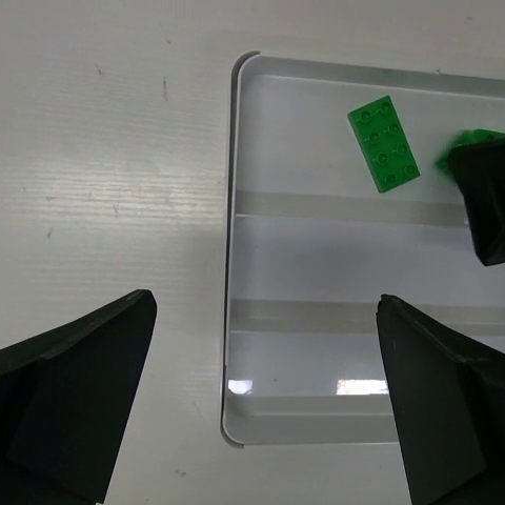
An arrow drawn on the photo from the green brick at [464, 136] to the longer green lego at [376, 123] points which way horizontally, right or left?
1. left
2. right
1

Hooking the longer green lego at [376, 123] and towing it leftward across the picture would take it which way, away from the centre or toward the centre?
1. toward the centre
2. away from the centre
1

